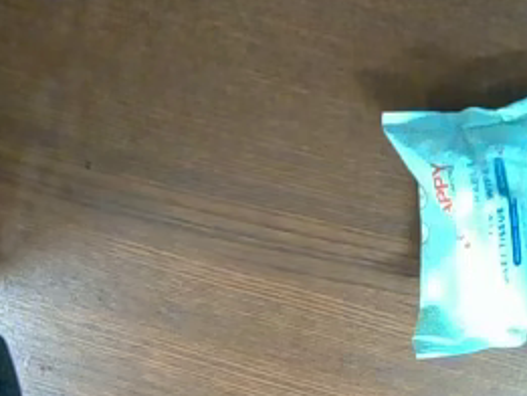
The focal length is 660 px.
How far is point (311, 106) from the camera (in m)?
0.343
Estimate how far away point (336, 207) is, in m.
0.348
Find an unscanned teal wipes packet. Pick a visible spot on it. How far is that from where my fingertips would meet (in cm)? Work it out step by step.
Where the fingertips would meet: at (340, 369), depth: about 9.5 cm
Unscanned teal wipes packet: at (471, 152), depth: about 31.0 cm
Forward = object depth - fingertip depth = 31.0 - 9.5 = 21.5 cm
Right of the fingertips: about 6.0 cm
Down from the fingertips: about -2.7 cm
Distance = sqrt(forward^2 + right^2 + down^2) = sqrt(21.5^2 + 6.0^2 + (-2.7)^2) = 22.5 cm
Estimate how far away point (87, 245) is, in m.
0.355
